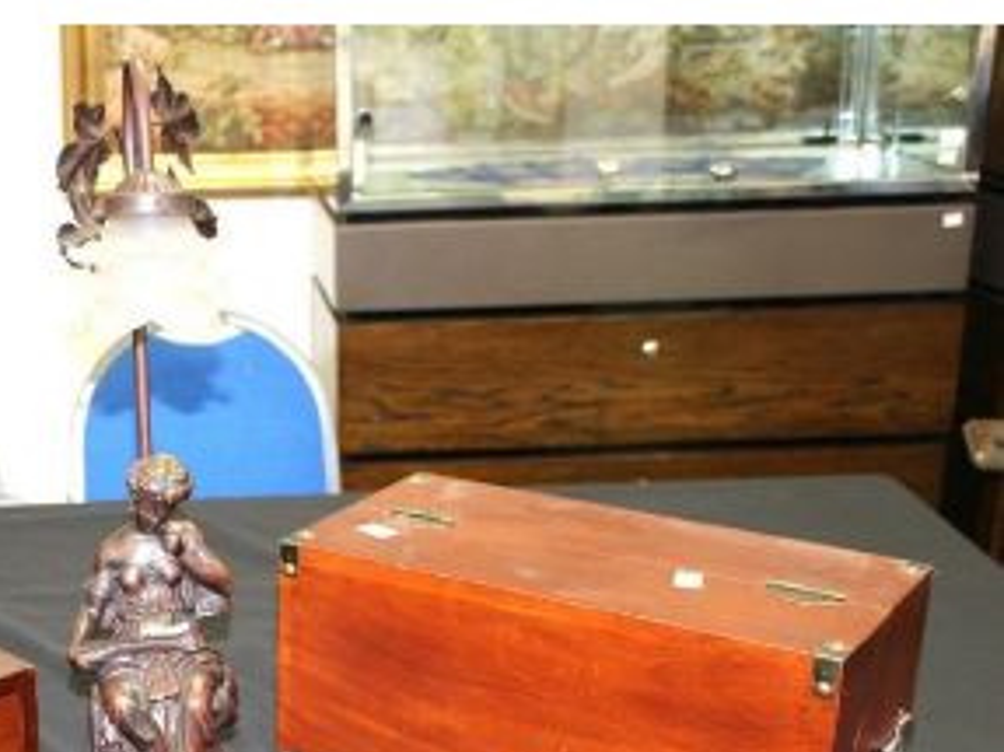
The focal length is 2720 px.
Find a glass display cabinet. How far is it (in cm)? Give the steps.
Pixel: (655, 110)
Opposite edges: (341, 117), (977, 103)
Span in the image = √((977 − 341)² + (117 − 103)²) = 636 px
Physical span ≈ 84.3 cm
Distance = focal length × physical span / span in the image = 2720 × 84.3 / 636 = 360.5 cm
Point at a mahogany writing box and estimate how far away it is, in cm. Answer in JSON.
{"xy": [603, 736], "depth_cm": 182.4}
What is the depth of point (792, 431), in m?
3.63
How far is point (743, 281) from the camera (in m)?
3.54
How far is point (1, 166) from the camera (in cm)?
382.9
